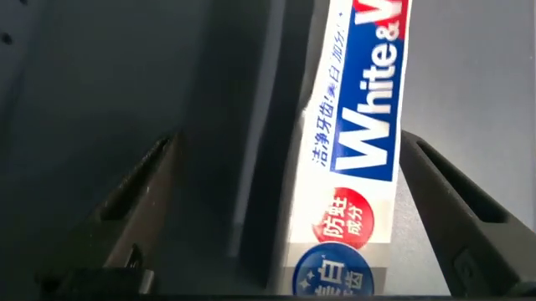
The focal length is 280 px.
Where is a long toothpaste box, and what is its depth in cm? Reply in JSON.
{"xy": [332, 263], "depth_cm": 9.2}
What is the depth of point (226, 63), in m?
0.152
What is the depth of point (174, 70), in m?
0.150
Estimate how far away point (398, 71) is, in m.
0.106
